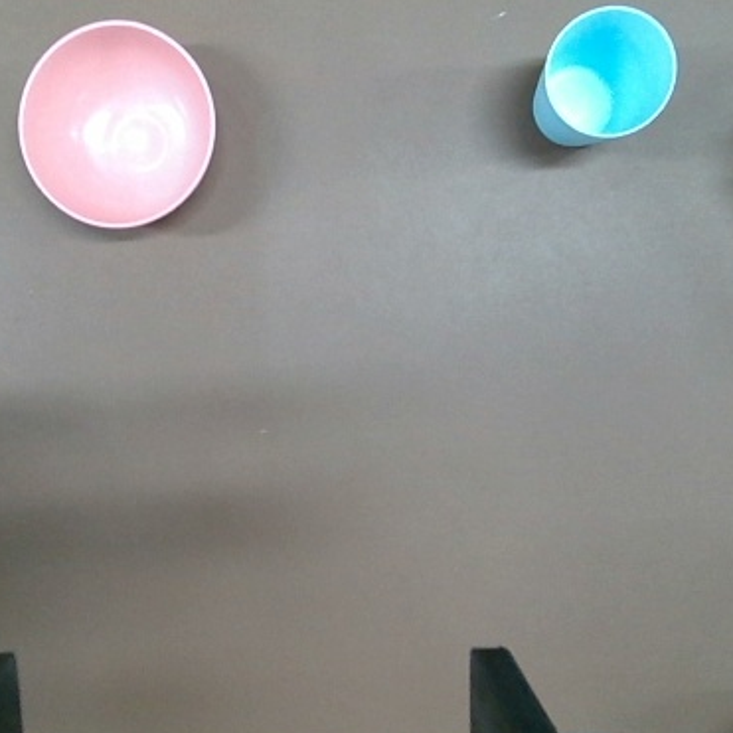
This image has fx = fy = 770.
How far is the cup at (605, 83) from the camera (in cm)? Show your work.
Actual span ≈ 8.6 cm
Endpoints: (605, 6), (605, 139)
Apparent span = 139 - 6 = 133 px
Distance from the camera = focal length · actual span / apparent span = 770 · 8.6 / 133 = 49.8 cm
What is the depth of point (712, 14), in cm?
50.8
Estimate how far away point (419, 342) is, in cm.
55.0
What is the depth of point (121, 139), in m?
0.54
